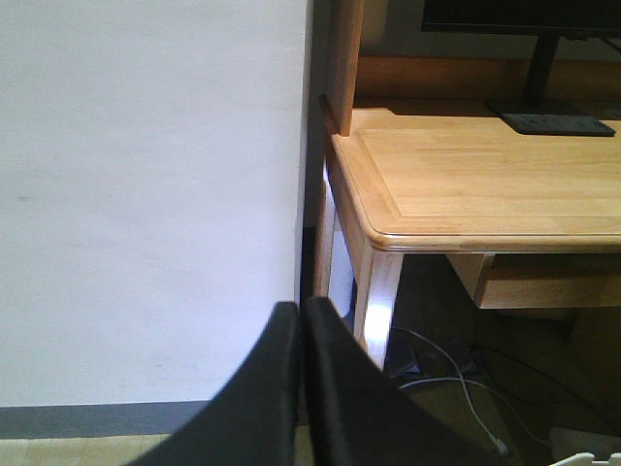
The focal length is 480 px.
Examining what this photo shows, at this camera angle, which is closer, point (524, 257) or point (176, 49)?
point (524, 257)

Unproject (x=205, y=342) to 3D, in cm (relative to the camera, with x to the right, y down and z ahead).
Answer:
(-19.4, 26.3, 98.1)

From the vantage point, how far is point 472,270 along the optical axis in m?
0.605

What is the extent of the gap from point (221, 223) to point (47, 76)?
344 mm

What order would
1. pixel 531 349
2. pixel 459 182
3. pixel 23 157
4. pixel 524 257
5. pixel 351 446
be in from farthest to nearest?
pixel 531 349 > pixel 23 157 > pixel 459 182 > pixel 524 257 > pixel 351 446

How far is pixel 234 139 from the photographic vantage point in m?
0.761

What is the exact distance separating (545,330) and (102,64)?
1428 millimetres

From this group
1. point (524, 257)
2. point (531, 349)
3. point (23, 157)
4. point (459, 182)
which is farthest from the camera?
point (531, 349)

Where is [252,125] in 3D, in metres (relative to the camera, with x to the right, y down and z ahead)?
(-0.075, -0.136, 0.752)

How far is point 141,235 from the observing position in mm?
839

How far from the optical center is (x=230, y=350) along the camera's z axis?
100.2 centimetres

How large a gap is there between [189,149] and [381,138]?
308 millimetres

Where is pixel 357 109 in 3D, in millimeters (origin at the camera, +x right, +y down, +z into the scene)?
(107, -194, 901)

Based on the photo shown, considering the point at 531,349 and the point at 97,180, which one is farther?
the point at 531,349

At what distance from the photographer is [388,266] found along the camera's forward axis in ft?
1.868

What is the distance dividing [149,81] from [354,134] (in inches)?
12.82

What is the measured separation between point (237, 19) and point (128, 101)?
0.202 m

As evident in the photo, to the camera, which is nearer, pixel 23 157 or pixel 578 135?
pixel 23 157

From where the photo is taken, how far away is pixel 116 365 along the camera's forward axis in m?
0.996

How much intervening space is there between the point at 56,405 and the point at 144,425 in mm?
191

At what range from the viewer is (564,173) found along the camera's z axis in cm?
68.4

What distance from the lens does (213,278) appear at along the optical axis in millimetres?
900

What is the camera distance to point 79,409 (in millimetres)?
1055
